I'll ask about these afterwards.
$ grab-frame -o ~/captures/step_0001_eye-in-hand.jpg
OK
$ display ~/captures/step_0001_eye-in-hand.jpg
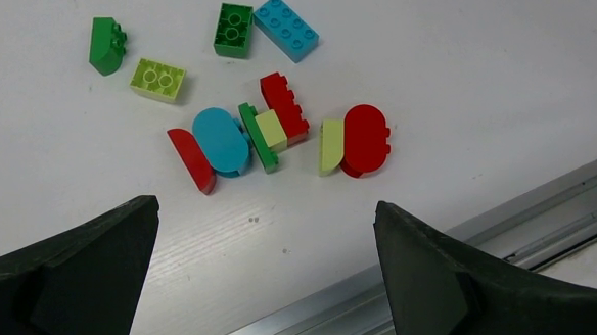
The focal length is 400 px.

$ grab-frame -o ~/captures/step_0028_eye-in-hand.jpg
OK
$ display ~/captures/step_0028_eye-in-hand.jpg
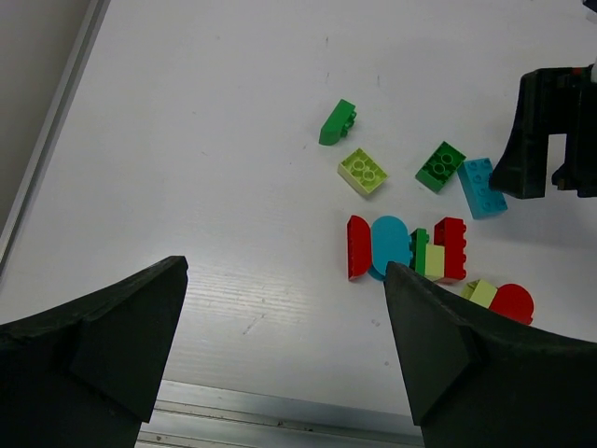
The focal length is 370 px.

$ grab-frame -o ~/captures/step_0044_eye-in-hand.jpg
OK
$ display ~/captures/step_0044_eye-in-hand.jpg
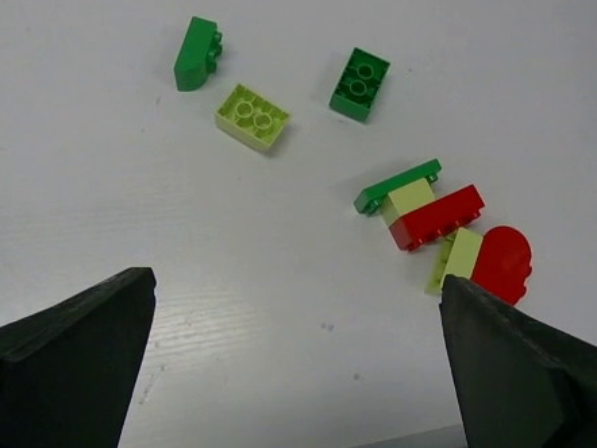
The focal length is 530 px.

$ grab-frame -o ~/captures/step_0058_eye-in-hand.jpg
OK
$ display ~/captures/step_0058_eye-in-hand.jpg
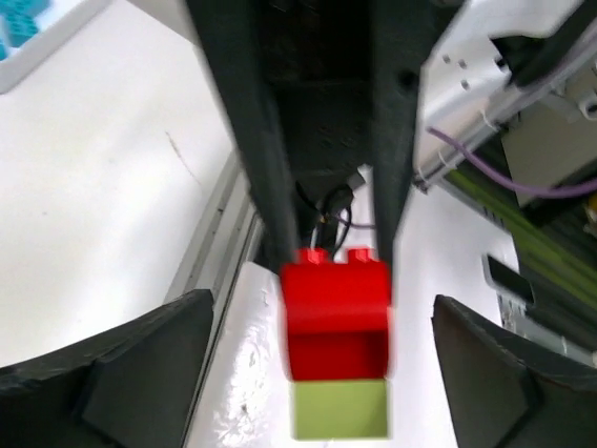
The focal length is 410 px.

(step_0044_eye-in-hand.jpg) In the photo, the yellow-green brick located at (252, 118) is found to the left of the gripper.
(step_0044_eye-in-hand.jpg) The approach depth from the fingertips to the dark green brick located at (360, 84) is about 0.26 m.
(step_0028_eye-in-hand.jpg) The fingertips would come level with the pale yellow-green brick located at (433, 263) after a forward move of 0.12 m.
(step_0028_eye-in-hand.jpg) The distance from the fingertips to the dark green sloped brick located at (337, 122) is 0.29 m.
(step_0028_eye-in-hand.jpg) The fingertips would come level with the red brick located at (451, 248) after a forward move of 0.14 m.
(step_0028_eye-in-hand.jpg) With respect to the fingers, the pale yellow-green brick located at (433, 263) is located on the right.
